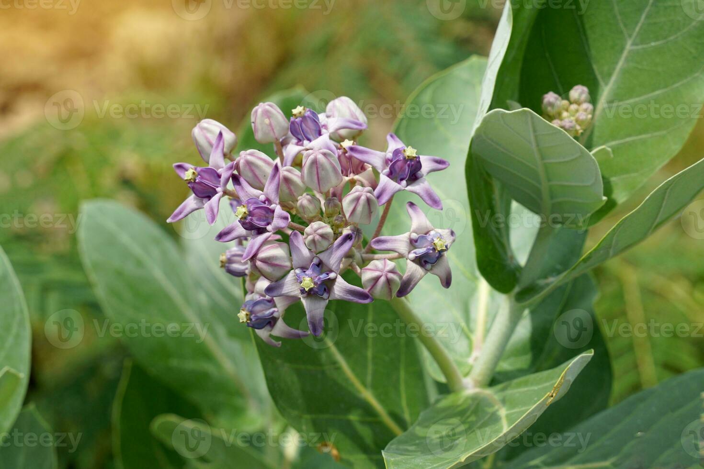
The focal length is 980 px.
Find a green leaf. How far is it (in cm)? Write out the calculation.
Location: (453, 203)
Edge pixels: (442, 377), (445, 71)
Size in pixels = √((445 - 442)² + (377 - 71)²) = 306 px
True size ≈ 15.9 cm
Depth = focal length × true size / size in pixels = 980 × 15.9 / 306 = 50.9 cm
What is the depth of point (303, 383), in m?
0.447
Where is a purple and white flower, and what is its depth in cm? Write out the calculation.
Location: (317, 279)
Edge pixels: (314, 334), (319, 254)
Size in pixels = √((319 - 314)² + (334 - 254)²) = 80 px
True size ≈ 3.1 cm
Depth = focal length × true size / size in pixels = 980 × 3.1 / 80 = 38.0 cm
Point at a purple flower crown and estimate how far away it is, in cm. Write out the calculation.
Location: (322, 211)
Edge pixels: (175, 166), (447, 259)
Size in pixels = √((447 - 175)² + (259 - 166)²) = 287 px
True size ≈ 11.4 cm
Depth = focal length × true size / size in pixels = 980 × 11.4 / 287 = 38.9 cm
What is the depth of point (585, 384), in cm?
54.5
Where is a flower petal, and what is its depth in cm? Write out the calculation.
Location: (349, 292)
Edge pixels: (332, 287), (373, 299)
Size in pixels = √((373 - 332)² + (299 - 287)²) = 43 px
True size ≈ 1.6 cm
Depth = focal length × true size / size in pixels = 980 × 1.6 / 43 = 36.5 cm
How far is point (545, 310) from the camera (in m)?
0.501
